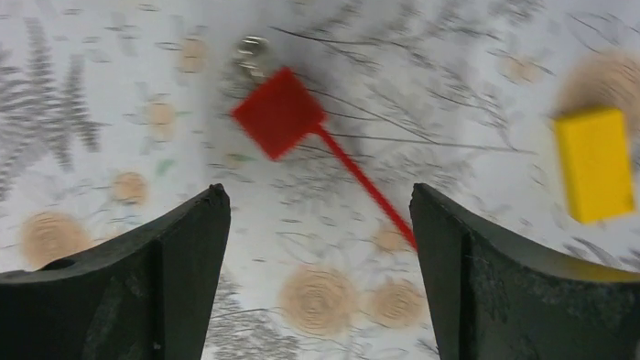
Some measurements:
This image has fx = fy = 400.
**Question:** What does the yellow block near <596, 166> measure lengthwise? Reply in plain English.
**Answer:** Physically, the yellow block near <596, 166> is about 5.1 centimetres in length.

